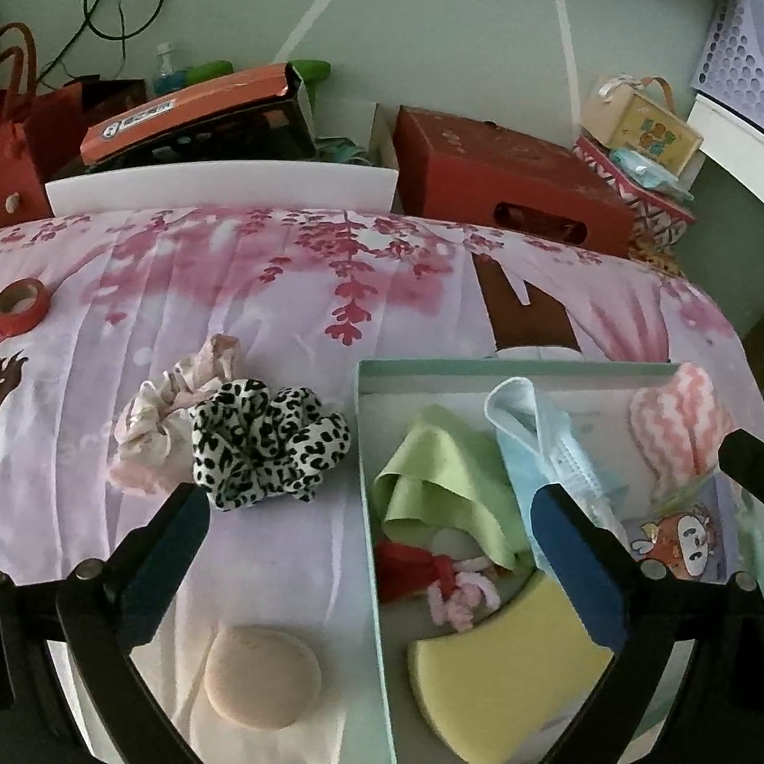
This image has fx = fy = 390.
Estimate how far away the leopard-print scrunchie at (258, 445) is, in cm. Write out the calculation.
True size ≈ 5.2 cm
Edges: (264, 383), (276, 495)
Size in the image = √((276 - 264)² + (495 - 383)²) = 113 px
Distance = focal length × true size / size in the image = 390 × 5.2 / 113 = 17.9 cm
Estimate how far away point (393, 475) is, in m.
0.17
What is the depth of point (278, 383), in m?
0.22
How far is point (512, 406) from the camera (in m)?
0.16
